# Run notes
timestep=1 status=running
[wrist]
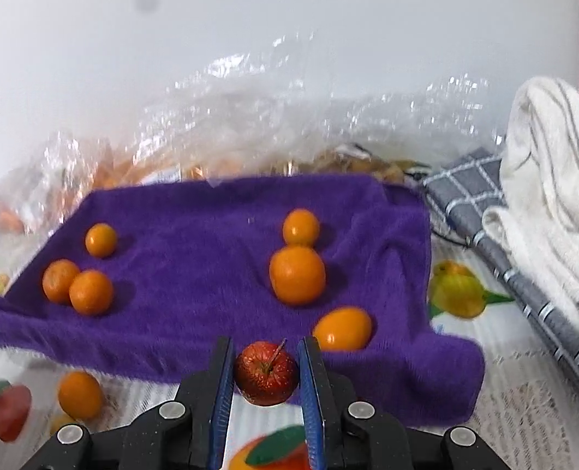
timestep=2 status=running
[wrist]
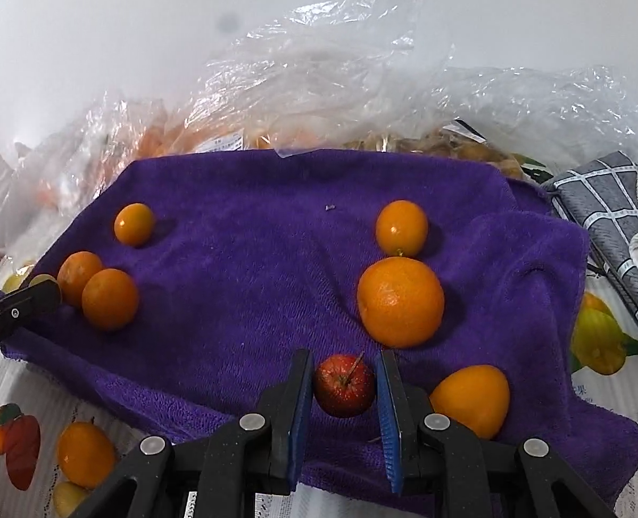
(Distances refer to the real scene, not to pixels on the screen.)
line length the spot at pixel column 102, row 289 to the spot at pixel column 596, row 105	0.349 meters
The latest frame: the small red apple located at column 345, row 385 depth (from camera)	0.102 meters
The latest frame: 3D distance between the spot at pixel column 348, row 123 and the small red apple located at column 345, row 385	0.205 meters
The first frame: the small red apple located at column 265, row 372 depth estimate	0.101 meters
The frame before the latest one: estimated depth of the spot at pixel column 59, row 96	0.400 meters
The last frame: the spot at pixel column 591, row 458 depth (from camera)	0.066 meters
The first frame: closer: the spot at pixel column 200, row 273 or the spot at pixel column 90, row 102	The spot at pixel column 200, row 273
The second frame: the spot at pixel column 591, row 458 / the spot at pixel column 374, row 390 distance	0.086 meters
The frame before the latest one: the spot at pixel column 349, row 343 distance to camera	0.182 meters
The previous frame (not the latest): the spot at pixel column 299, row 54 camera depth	0.309 meters
